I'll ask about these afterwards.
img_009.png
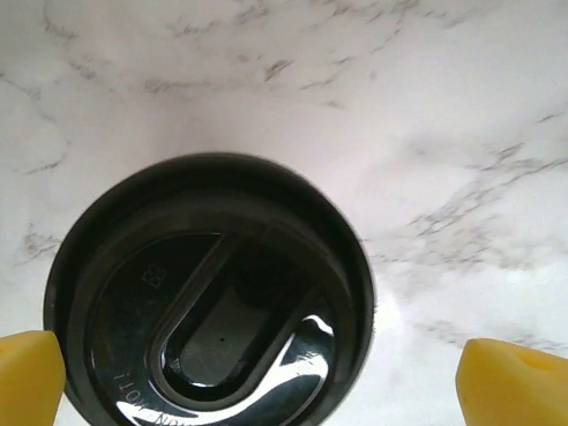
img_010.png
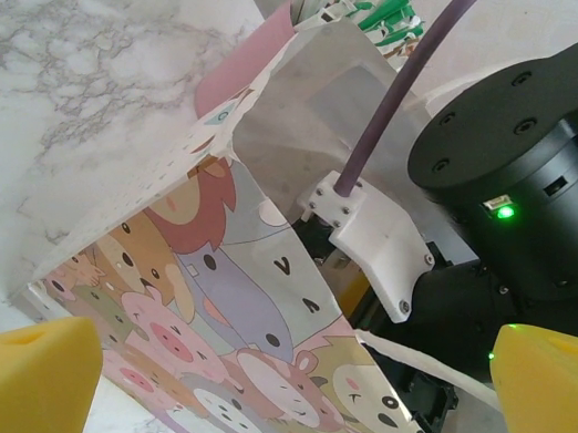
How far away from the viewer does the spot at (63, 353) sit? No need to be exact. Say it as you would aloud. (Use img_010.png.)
Three inches.
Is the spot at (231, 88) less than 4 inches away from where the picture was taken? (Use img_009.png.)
No.
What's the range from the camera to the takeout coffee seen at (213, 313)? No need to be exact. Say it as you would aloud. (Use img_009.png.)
Four inches.
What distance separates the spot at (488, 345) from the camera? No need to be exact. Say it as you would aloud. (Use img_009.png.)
Three inches.
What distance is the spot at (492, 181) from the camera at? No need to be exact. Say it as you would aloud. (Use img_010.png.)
Five inches.
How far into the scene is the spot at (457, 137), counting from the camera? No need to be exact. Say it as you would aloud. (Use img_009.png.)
Nine inches.
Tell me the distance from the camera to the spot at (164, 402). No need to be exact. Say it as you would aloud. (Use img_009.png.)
Four inches.
